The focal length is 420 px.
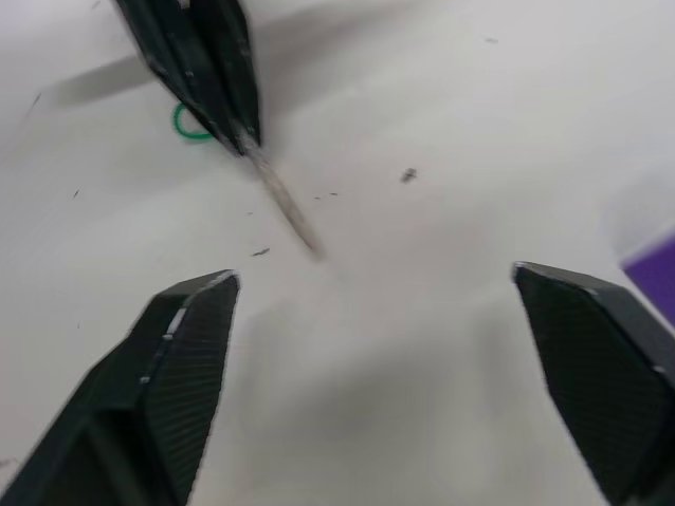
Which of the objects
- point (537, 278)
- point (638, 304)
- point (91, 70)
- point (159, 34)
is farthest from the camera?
point (91, 70)

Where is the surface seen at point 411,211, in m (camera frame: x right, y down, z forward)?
(0.027, -0.015, 0.151)

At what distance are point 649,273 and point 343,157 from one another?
4.50 inches

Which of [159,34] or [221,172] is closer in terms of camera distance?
[159,34]

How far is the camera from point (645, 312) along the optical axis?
0.221 ft

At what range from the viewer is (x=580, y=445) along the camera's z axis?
0.251 ft

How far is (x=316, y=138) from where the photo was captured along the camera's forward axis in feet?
0.530

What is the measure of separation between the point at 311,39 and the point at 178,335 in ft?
0.517

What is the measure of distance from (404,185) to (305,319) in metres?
0.063

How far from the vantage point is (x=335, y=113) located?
0.167m

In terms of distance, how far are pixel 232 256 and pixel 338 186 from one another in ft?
0.151

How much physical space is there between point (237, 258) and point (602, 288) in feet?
0.348

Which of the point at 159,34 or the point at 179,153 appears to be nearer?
the point at 159,34

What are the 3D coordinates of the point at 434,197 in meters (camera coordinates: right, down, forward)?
(0.036, -0.021, 0.153)

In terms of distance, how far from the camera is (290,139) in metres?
0.161

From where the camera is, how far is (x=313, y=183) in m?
0.154

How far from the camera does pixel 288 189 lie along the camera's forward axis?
0.501 feet

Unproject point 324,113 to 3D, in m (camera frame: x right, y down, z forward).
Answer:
(-0.005, -0.056, 0.166)

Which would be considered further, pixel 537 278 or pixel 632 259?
pixel 632 259

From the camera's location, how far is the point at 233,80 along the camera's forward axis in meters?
0.132

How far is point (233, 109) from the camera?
0.444 feet

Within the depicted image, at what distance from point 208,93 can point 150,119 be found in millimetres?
51

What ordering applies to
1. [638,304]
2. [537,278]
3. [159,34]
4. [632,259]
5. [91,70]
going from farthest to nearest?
[91,70]
[632,259]
[159,34]
[537,278]
[638,304]
